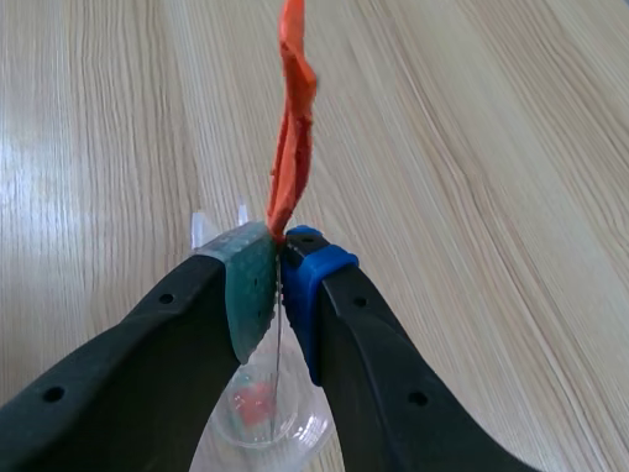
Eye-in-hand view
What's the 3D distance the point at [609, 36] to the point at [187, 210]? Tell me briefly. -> I get 388 mm.
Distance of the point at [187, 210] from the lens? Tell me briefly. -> 333 mm.
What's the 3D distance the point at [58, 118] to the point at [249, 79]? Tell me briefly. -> Somewhere around 149 mm.
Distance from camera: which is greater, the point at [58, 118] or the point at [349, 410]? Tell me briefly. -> It's the point at [58, 118].
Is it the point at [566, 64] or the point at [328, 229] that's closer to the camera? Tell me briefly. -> The point at [328, 229], by the look of it.
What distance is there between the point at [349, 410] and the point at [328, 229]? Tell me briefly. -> Roughly 248 mm in a straight line.
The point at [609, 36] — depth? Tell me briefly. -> It's 412 mm away.
